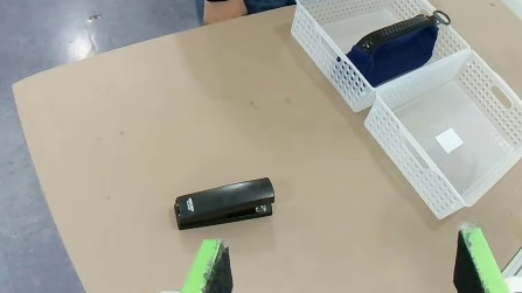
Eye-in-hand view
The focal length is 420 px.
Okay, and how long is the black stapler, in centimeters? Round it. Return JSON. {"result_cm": 12}
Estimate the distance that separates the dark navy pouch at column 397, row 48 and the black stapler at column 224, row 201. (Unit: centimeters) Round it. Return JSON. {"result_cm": 40}
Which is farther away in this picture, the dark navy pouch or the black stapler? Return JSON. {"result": "dark navy pouch"}
